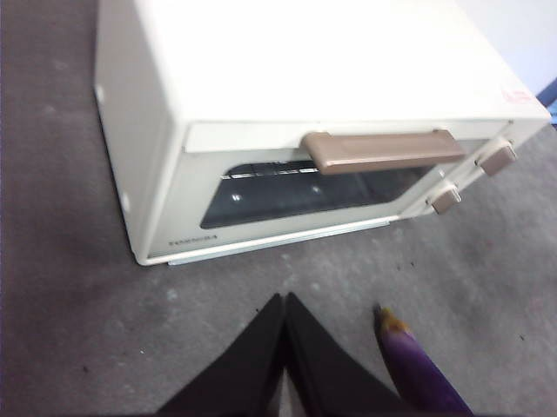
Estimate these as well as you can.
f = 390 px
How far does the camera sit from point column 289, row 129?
23.4 cm.
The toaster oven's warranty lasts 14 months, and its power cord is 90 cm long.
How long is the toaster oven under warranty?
14 months
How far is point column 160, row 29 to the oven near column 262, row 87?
6.4 cm.
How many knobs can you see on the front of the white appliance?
There are two knobs on the front.
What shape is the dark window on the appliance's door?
The window is a long rectangle.
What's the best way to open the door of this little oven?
Pull gently on its handle.
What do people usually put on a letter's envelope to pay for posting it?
A postage stamp
